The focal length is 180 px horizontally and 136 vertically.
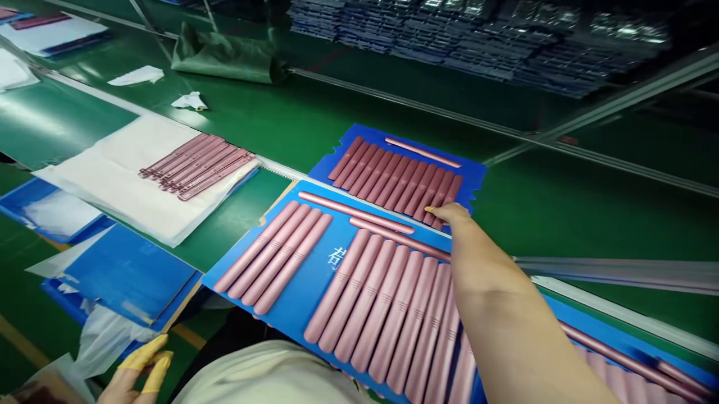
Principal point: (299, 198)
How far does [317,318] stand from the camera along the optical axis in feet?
1.007

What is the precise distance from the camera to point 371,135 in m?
0.627

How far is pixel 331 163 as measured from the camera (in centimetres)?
57.5

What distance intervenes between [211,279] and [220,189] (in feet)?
0.983

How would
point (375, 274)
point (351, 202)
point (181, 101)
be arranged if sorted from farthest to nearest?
point (181, 101)
point (351, 202)
point (375, 274)

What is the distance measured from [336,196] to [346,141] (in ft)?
1.110

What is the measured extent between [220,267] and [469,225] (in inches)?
18.94

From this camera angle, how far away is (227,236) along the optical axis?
0.477 meters

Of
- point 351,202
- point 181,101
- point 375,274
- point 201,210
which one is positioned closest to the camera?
point 375,274

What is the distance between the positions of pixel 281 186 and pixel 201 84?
2.352ft

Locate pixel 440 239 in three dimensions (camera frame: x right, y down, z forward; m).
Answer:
(0.293, 0.114, 0.370)

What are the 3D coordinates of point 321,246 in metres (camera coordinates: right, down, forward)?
(0.045, 0.139, 0.380)

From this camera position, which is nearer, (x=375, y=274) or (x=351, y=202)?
(x=375, y=274)

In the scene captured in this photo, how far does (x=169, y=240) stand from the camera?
1.476 ft

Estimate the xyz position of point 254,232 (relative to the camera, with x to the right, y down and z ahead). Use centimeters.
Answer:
(-10.1, 10.1, 39.3)

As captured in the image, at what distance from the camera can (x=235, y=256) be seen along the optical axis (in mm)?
354

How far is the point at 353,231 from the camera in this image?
39.6cm

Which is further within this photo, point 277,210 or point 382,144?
point 382,144

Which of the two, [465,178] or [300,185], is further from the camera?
[465,178]

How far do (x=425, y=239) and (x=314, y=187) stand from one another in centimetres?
28.2

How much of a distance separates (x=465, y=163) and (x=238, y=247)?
0.772m

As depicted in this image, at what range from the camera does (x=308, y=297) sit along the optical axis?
13.11 inches

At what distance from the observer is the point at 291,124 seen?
665 millimetres
